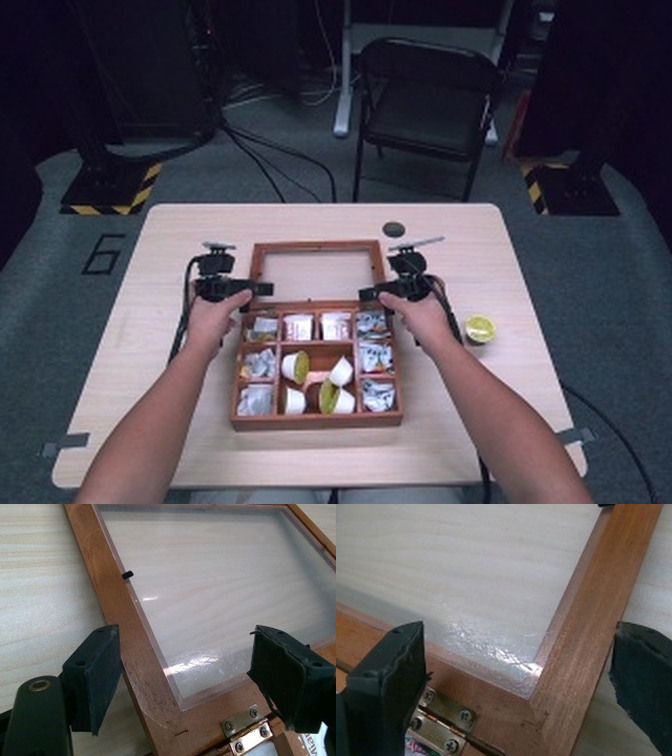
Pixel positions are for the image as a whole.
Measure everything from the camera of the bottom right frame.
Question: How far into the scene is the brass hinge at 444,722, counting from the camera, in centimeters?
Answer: 10.0

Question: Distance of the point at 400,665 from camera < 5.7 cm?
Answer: no

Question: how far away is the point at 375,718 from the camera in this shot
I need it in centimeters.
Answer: 6.5

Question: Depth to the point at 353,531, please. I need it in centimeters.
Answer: 21.9

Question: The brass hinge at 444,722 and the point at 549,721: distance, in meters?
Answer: 0.034

